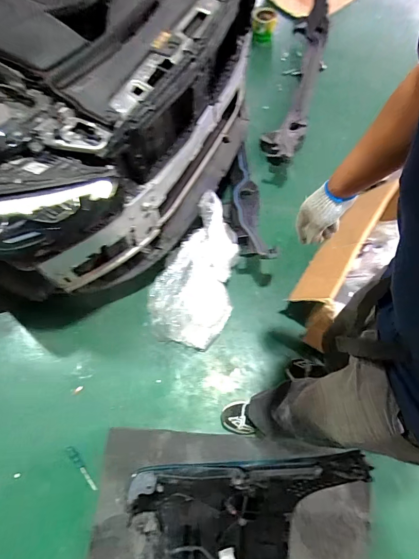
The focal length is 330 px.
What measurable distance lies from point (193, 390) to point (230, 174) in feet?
3.441

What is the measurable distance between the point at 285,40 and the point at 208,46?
1.235 meters

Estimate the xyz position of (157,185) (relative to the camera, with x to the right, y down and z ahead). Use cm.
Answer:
(-17.8, -31.8, 112.5)

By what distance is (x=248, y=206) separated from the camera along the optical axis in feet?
5.171

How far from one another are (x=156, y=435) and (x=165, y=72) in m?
1.229

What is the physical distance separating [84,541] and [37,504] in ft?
0.696

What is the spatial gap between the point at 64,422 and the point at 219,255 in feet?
2.936

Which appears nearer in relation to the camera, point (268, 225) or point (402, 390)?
point (402, 390)

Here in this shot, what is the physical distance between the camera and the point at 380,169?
0.562 metres

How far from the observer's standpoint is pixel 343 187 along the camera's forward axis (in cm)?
61.1

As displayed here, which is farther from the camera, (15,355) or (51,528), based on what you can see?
(15,355)

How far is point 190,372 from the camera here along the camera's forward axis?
1352mm

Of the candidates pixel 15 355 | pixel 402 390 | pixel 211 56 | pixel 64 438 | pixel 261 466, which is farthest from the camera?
pixel 15 355

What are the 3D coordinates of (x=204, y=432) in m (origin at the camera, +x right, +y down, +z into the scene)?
(-0.021, 0.575, 1.267)

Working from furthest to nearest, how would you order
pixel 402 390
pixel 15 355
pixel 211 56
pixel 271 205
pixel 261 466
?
pixel 271 205 → pixel 15 355 → pixel 211 56 → pixel 261 466 → pixel 402 390

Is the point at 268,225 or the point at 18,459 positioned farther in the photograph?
the point at 268,225

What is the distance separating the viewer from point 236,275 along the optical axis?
1.514 meters

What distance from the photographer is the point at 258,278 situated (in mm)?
1511

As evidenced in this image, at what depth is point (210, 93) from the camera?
47.17 inches

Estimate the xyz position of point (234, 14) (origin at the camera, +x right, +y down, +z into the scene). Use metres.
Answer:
(0.086, -0.904, 1.135)

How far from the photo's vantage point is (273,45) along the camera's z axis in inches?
79.52

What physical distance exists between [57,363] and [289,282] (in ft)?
3.466

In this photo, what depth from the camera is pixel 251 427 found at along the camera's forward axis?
1.195 m
